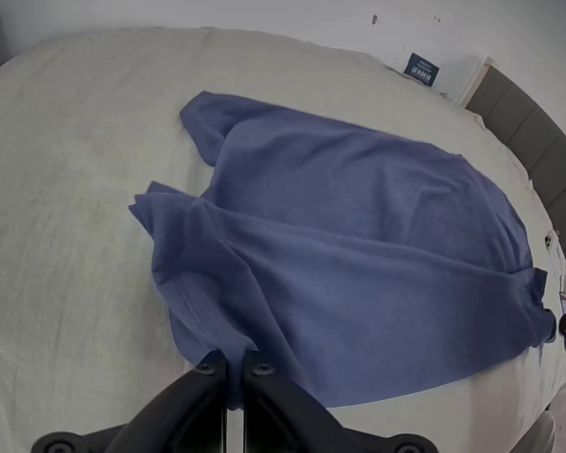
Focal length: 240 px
> Estimate the distance between the camera and the blue shirt at pixel <335, 255>. Report lengths in cm. Return JSON.
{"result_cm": 18.4}
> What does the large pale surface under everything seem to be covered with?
Creased woven fabric
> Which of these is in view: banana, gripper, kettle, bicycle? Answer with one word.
Gripper
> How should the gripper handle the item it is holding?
Keep a firm pinch on the edge and move slowly so the cloth doesn't bunch up or slip.
> Is it more than 20cm from the camera to the point at <189, 221>? Return JSON.
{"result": false}
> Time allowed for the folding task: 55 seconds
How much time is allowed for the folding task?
55 seconds
